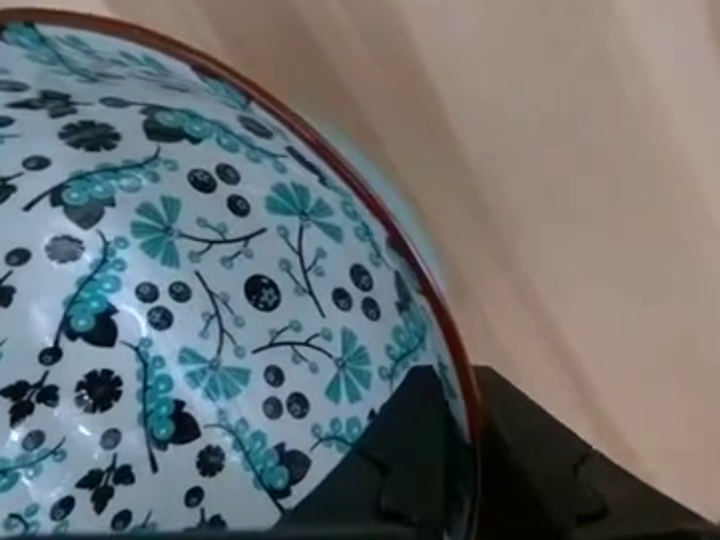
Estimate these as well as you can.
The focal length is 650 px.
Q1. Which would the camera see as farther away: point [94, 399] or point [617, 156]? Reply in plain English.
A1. Point [94, 399], by depth.

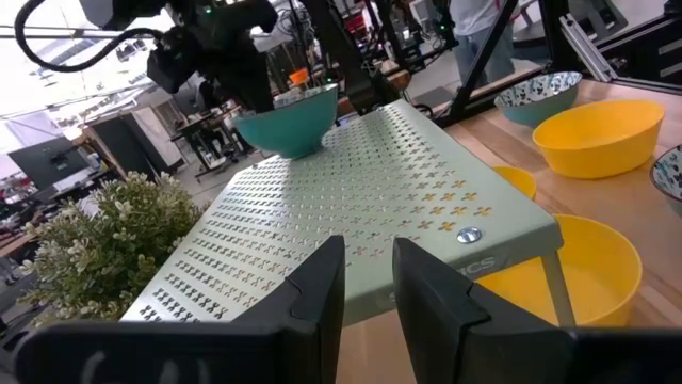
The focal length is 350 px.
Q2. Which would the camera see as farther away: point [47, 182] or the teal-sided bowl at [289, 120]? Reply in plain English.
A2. Point [47, 182], by depth.

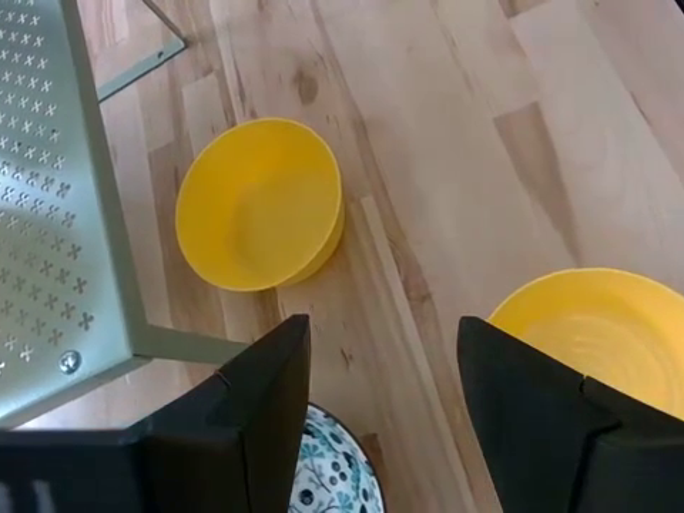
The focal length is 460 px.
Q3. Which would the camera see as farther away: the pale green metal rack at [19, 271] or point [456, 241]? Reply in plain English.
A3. Point [456, 241], by depth.

